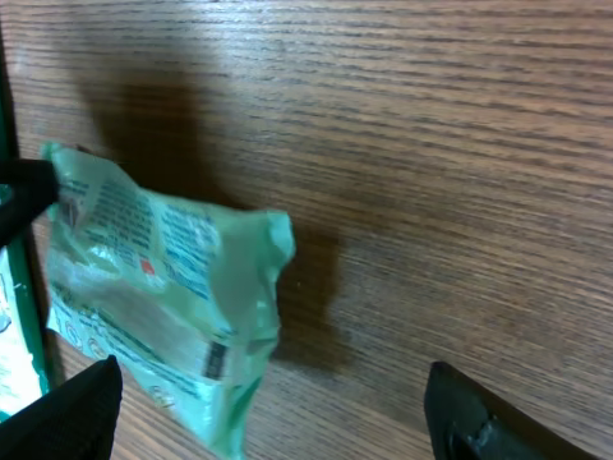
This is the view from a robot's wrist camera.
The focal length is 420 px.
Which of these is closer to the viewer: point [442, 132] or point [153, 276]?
point [442, 132]
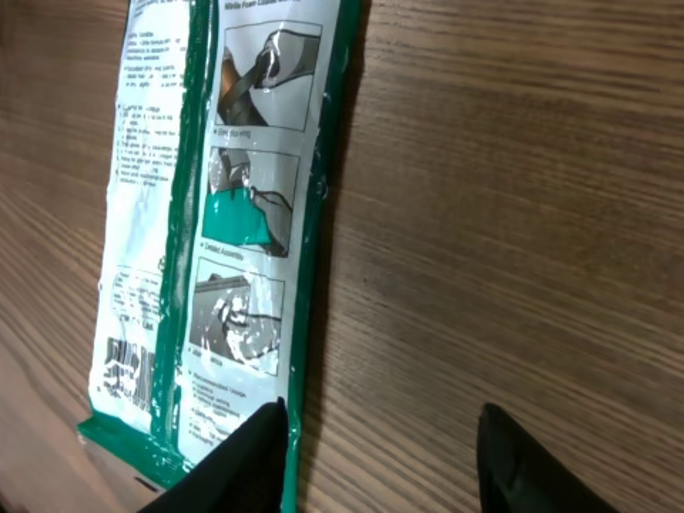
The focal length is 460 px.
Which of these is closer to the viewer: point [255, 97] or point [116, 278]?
point [255, 97]
